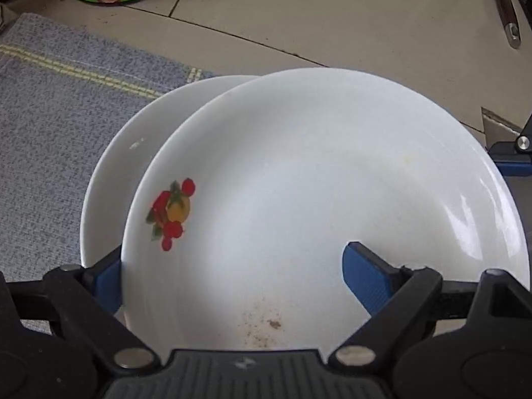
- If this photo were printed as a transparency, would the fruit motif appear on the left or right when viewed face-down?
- right
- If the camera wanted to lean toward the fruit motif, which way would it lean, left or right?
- left
